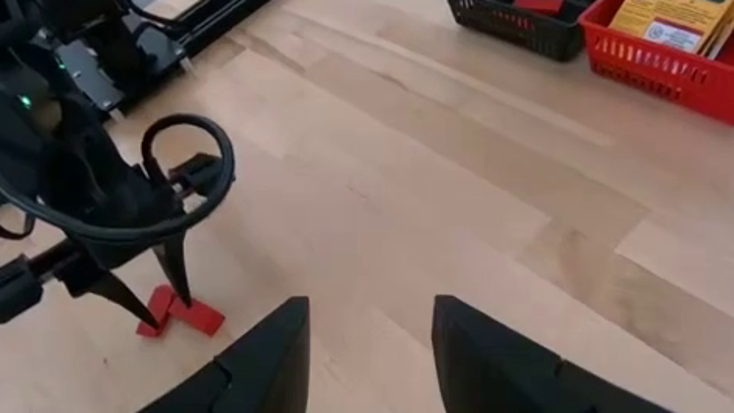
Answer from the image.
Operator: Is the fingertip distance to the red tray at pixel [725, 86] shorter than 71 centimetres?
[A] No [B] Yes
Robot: [B]
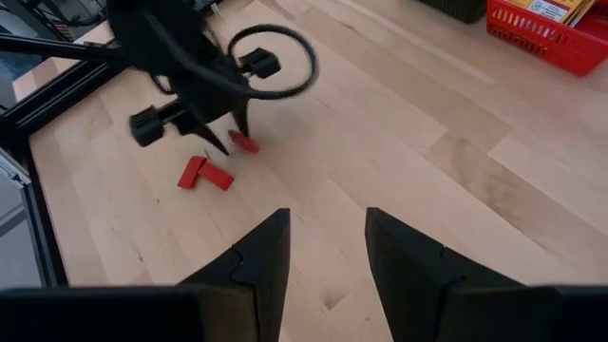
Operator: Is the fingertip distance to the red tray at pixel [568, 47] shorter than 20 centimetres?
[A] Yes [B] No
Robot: [B]
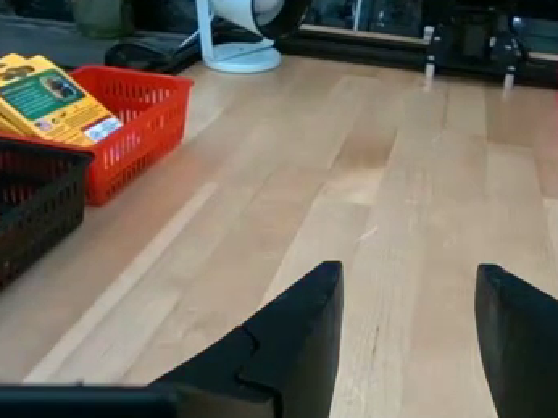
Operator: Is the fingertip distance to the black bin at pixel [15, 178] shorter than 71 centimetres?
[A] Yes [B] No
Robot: [A]
